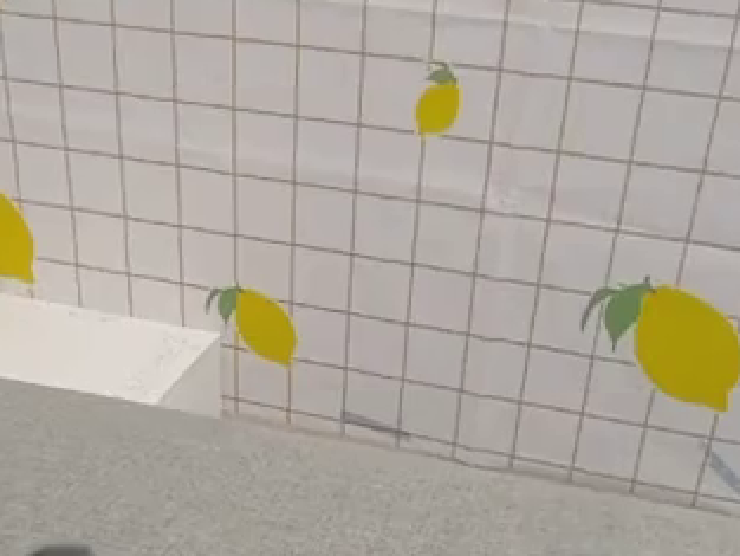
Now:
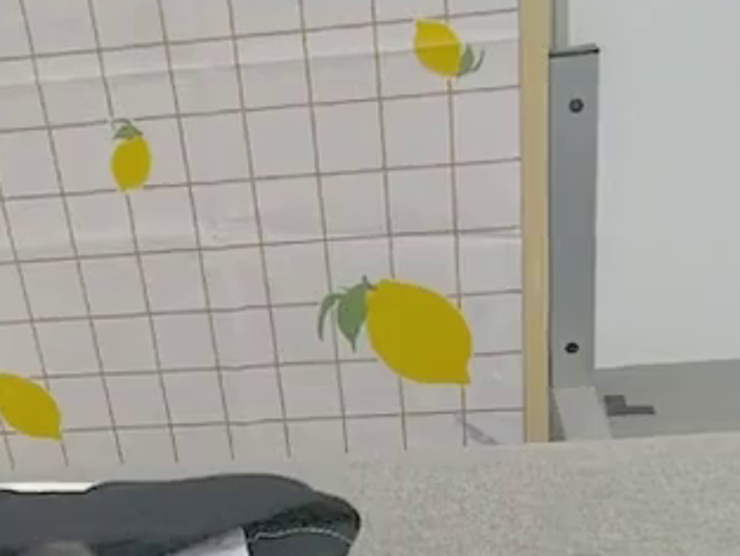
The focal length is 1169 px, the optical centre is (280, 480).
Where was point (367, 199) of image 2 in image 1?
[674, 199]
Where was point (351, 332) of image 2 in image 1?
[616, 330]
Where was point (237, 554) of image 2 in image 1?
out of view
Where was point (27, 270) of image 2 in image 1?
[301, 193]
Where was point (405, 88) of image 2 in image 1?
out of view
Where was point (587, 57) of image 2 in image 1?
out of view
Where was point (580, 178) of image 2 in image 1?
out of view
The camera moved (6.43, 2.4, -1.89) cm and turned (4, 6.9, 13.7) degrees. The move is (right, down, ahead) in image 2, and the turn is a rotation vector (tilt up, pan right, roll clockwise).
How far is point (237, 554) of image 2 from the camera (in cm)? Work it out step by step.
Same point in image 1: out of view, so can't triangulate
Depth by eye: about 27.9 cm
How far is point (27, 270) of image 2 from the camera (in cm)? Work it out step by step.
Same point in image 1: (301, 193)
Lens distortion: small
Without the rotation = (301, 193) rotated by (-4, -6.9, -13.7) degrees = (103, 295)
Shift in x = 103 - 27 = 76 px
Pixels from centre = 103 - 280 = -177 px
Depth = (focal length * move right - pixels from centre * move ahead) / shift = (1169 * 6.43 - (-177) * (-1.89)) / 76 = (7516.67 - 334.53) / 76 = 7182.14 / 76 = 94.5 cm
